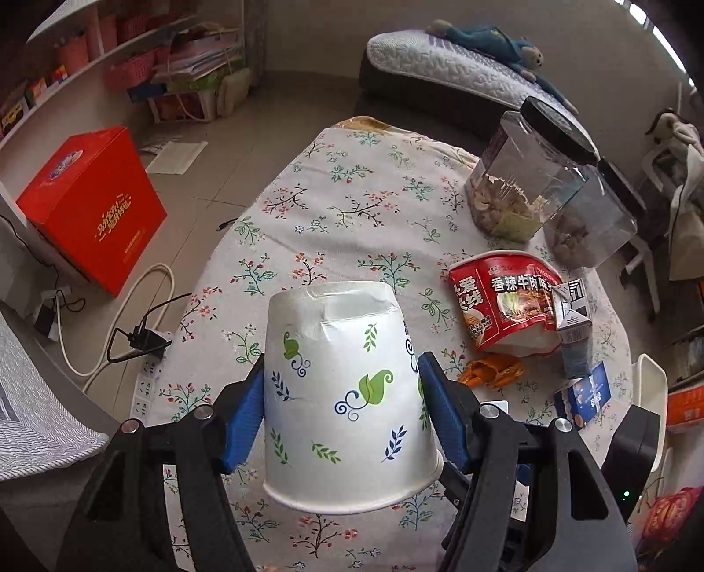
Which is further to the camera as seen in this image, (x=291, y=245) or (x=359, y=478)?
(x=291, y=245)

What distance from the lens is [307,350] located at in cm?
9.3

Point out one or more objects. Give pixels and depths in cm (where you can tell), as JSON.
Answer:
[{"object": "floral tablecloth", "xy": [335, 198], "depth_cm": 29.2}, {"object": "white paper cup", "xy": [348, 396], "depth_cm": 8.5}, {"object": "red box", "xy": [88, 207]}]

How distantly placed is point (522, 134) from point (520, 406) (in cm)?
26.8

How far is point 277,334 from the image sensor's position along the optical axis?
4.00 inches

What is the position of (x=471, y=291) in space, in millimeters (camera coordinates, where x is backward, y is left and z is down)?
(-233, -116, 0)

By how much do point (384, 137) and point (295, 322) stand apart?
336 mm

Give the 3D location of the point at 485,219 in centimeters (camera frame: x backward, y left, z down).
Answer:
(-28.6, -16.6, -8.6)

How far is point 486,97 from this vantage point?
0.368 meters

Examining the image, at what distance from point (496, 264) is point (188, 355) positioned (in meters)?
0.285

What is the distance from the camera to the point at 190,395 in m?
0.182

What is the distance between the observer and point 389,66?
38.8cm

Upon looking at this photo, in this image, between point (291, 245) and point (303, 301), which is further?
point (291, 245)

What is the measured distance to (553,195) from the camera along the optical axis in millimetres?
222

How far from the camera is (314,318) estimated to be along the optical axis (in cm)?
9.7

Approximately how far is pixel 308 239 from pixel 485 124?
1.514ft

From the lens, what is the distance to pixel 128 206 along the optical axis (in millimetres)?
427
